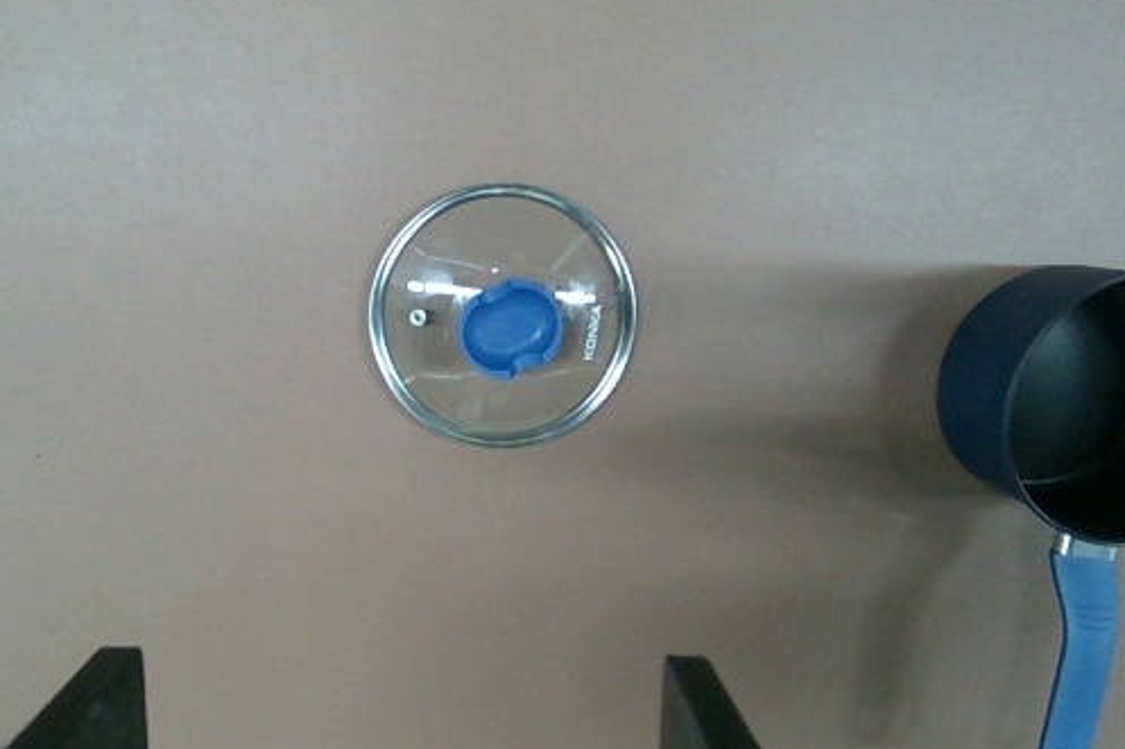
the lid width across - 173 millimetres
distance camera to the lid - 529 millimetres
